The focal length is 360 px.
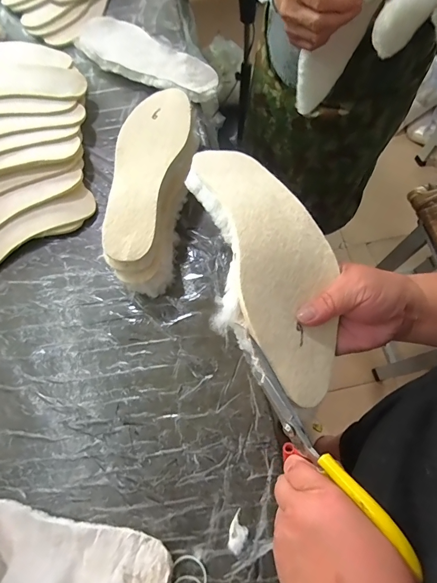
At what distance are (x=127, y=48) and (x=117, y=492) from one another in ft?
2.253

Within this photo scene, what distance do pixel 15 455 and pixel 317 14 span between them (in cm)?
63.4

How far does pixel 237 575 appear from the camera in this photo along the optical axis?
39.4 centimetres

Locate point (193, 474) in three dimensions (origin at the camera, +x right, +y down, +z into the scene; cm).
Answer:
(-3.0, 22.1, 43.2)

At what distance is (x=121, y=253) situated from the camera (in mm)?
435

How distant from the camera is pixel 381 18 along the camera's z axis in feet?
1.144

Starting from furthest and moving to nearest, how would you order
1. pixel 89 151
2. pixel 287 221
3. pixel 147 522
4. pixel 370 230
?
pixel 370 230 > pixel 89 151 > pixel 147 522 > pixel 287 221

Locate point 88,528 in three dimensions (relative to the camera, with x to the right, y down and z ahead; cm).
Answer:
(-14.7, 26.8, 40.4)

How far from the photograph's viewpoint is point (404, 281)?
0.302 m

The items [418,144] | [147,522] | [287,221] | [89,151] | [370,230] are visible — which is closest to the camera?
[287,221]

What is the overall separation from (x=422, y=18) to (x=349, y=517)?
443mm

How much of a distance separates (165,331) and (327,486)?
0.303 meters

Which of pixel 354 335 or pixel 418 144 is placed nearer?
pixel 354 335

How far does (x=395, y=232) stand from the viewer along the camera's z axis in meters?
1.356

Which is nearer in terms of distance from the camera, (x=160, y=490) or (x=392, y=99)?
(x=160, y=490)

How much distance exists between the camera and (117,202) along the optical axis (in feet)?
1.486

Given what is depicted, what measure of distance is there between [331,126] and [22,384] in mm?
655

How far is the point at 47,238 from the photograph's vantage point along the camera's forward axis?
538 millimetres

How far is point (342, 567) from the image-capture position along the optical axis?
20.1 cm

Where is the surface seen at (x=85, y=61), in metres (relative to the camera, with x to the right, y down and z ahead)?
(-0.239, -0.414, 0.642)

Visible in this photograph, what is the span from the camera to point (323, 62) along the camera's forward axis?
0.475 meters

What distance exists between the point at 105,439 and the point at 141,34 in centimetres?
65.6

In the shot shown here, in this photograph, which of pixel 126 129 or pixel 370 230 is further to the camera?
pixel 370 230
